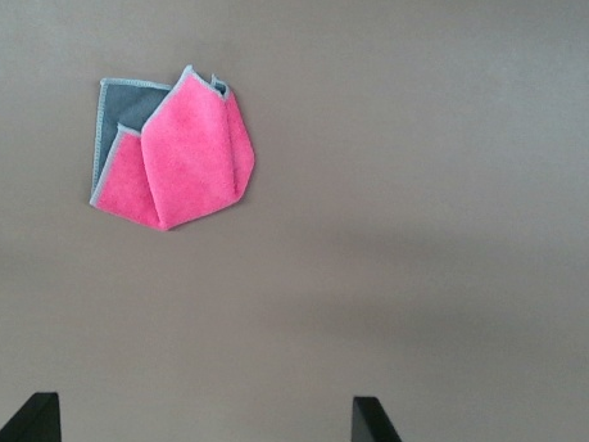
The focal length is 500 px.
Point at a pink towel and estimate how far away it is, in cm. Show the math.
Location: (172, 145)
Edge pixels: (97, 140), (253, 154)
Span in pixels = sqrt((253 - 97)^2 + (154 - 140)^2) = 157 px
Physical span ≈ 16.6 cm
Depth = focal length * physical span / span in pixels = 500 * 16.6 / 157 = 52.9 cm
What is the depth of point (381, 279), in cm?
55.7
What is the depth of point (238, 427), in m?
0.599
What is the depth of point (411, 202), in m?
0.538
